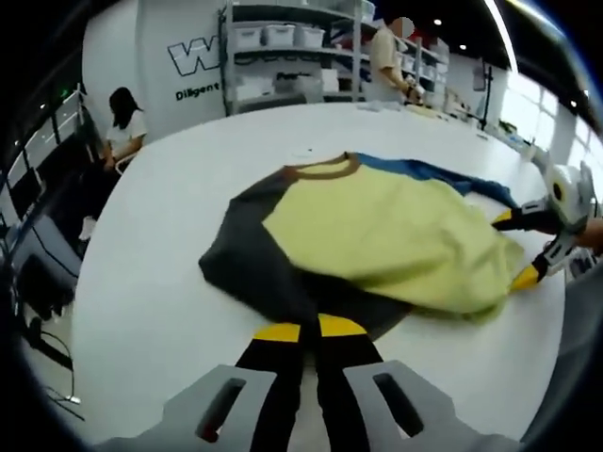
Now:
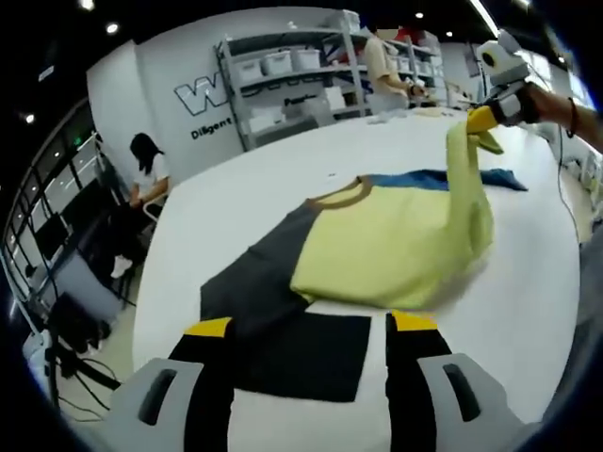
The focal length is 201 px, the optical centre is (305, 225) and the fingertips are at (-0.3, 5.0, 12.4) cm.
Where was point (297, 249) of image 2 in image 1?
[266, 214]
